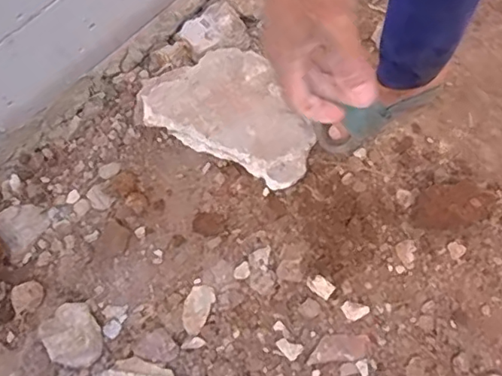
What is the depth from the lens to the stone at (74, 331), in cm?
86.3
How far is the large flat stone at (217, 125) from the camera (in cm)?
99.5
